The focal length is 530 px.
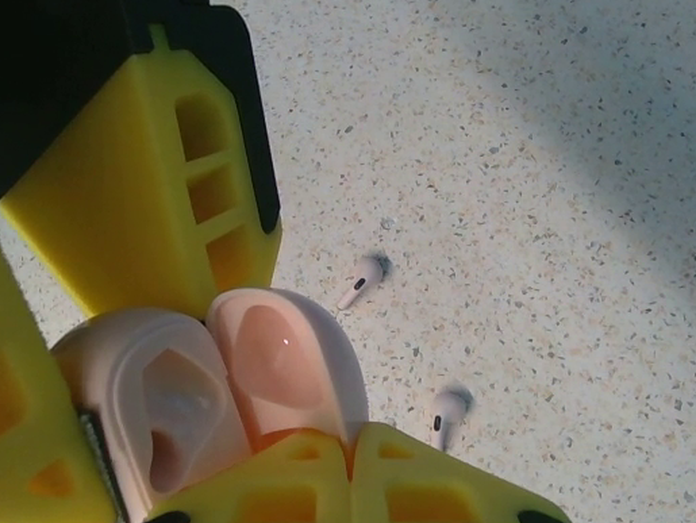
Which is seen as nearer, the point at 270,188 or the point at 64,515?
the point at 64,515

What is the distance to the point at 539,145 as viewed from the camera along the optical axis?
0.286m

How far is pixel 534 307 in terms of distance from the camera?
0.270 meters

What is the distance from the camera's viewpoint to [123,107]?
0.075 meters

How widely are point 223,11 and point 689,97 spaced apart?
0.897 ft

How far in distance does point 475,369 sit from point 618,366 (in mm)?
68

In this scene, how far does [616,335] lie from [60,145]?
0.254m

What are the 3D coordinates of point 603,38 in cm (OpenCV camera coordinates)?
(14.0, -12.3, 28.8)

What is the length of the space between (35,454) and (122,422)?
0.033 feet

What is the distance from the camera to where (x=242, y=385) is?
0.287 ft

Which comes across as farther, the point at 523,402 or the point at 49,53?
the point at 523,402

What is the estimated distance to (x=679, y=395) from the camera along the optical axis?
0.246 meters

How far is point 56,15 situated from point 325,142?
249mm

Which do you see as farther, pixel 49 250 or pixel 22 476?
pixel 49 250

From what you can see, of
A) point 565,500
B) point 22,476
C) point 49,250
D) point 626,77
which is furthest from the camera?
point 626,77

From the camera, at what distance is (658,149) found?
0.270 meters

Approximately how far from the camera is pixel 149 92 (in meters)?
0.074

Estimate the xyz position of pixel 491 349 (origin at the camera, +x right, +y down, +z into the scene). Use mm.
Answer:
(73, 45, 271)

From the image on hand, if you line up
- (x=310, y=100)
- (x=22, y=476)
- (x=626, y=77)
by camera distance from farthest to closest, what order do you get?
(x=310, y=100) → (x=626, y=77) → (x=22, y=476)

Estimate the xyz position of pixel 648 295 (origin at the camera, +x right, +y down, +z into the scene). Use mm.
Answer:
(146, 16, 258)

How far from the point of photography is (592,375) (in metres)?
0.257

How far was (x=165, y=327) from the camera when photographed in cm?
7.9

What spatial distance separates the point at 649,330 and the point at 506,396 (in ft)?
0.247
